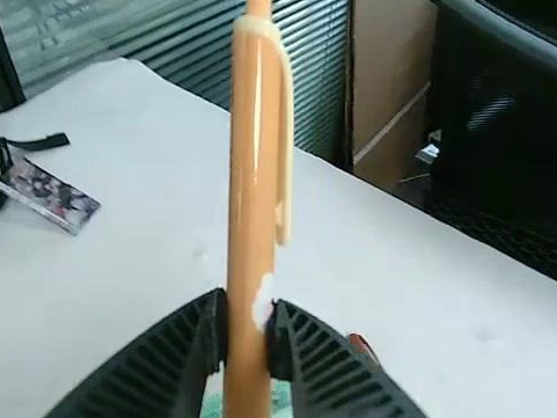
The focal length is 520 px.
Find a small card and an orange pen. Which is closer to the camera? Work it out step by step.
Small card: at (27, 183), depth ~ 59.4 cm
Orange pen: at (261, 66), depth ~ 12.7 cm
Compare the depths: 12.7 < 59.4
Answer: orange pen
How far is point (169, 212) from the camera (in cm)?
59.2
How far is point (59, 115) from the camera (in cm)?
73.3
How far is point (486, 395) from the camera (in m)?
0.431
